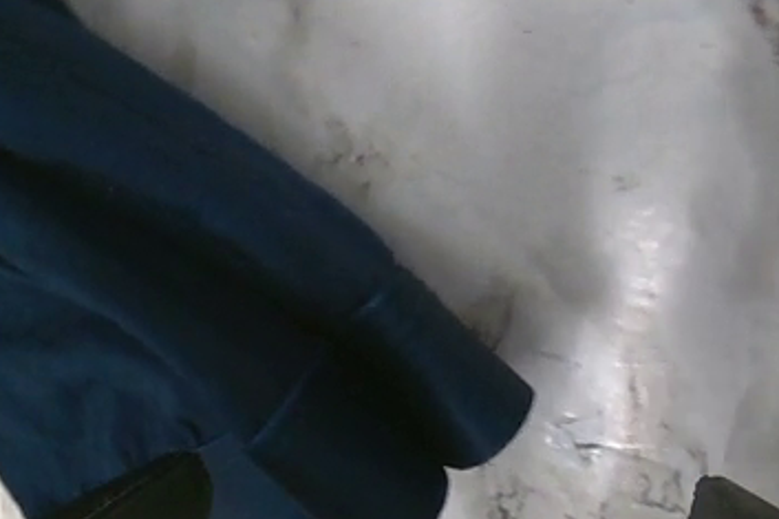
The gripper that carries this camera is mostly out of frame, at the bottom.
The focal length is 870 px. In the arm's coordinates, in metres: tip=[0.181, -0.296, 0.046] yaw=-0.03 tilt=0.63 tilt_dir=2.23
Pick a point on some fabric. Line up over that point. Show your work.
Fabric: pixel (120, 290)
Going straight down, the gripper lands at: (469, 456)
Gap right in the picture: about -0.064 m
Gap up in the picture: about 0.029 m
Picture right, in the arm's axes = (cos(yaw), sin(yaw)) = (cos(-0.03), sin(-0.03)) = (1.000, -0.030)
Picture up, in the arm's axes = (-sin(yaw), cos(yaw)) = (0.030, 1.000)
Move = gap right * picture right + gap up * picture up = -0.064 * (1.000, -0.030) + 0.029 * (0.030, 1.000) = (-0.063, 0.031) m
Goal = tip + move = (0.181, -0.296) + (-0.063, 0.031) = (0.118, -0.265) m
Distance to move = sqrt((-0.063)^2 + 0.031^2) = 0.070 m
Already lined up (within 0.02 m)? 0.070 >= 0.02, so no
